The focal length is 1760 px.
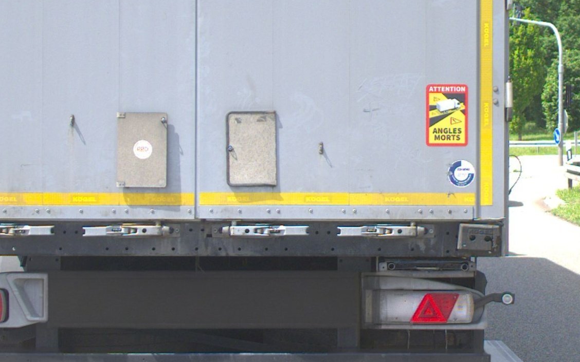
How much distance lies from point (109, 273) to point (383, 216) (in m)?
2.63

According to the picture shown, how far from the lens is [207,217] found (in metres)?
7.13

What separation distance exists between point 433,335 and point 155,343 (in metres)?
1.43

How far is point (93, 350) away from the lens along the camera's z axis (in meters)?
7.93

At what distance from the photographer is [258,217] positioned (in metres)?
7.07

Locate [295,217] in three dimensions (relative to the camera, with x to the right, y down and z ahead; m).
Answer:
(0.02, 0.14, 7.06)

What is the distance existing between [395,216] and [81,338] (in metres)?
1.84

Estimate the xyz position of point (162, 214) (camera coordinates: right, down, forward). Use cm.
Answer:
(-51, 13, 707)

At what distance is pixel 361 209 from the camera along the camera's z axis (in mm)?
7087

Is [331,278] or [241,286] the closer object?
[331,278]

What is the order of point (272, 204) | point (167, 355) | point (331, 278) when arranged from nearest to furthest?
point (272, 204)
point (167, 355)
point (331, 278)

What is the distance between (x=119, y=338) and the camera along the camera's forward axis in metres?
7.96

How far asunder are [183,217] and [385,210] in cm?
81

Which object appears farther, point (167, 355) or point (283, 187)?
point (167, 355)

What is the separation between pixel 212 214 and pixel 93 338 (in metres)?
1.34

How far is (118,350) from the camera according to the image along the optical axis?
8.12 m

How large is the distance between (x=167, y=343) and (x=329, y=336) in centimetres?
75

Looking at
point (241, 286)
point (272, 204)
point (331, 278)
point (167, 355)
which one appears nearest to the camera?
point (272, 204)

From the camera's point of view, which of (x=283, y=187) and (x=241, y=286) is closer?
(x=283, y=187)

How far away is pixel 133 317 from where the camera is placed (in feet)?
23.8

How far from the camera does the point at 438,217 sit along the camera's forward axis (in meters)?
7.07

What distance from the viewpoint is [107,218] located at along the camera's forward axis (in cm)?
727

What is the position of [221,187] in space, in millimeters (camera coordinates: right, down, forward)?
(-283, 26, 7266)
